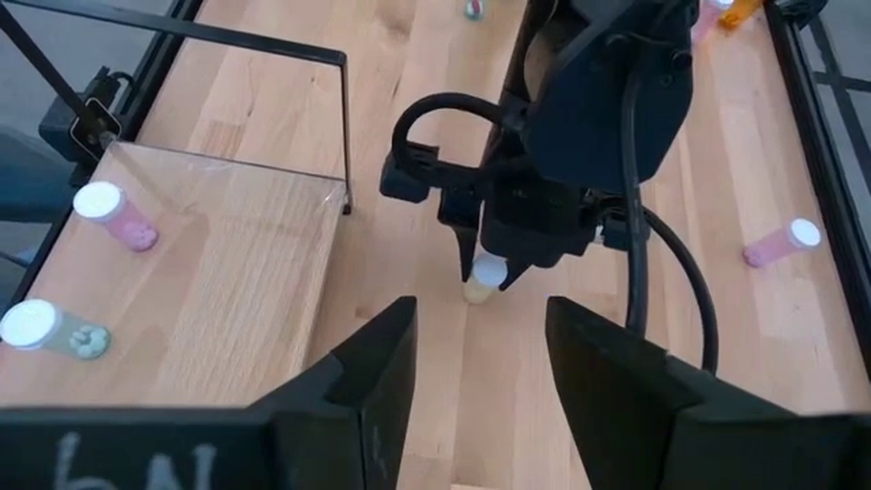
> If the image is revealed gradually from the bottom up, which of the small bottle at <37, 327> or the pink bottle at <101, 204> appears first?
the small bottle
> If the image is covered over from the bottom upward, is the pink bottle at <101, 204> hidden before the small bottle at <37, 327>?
no
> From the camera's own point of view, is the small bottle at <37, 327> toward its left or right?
left
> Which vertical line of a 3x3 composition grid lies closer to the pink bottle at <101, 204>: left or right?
left
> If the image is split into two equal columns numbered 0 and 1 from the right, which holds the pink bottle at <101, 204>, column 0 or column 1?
column 1
